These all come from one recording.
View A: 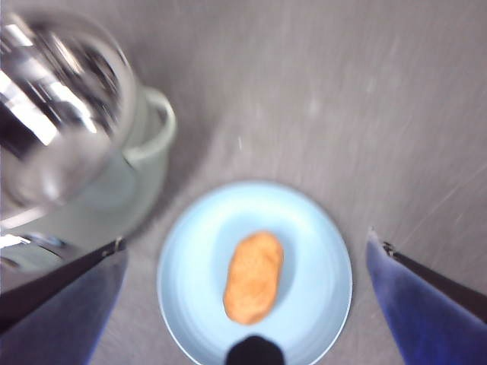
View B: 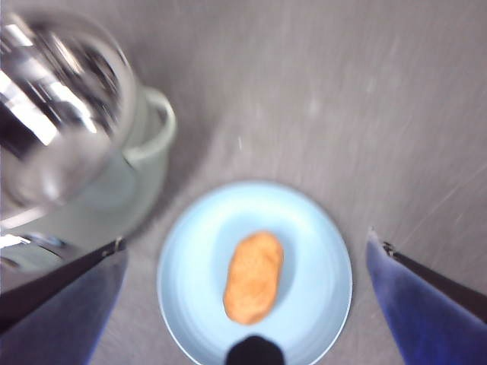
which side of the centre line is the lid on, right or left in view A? Left.
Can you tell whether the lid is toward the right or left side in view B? Left.
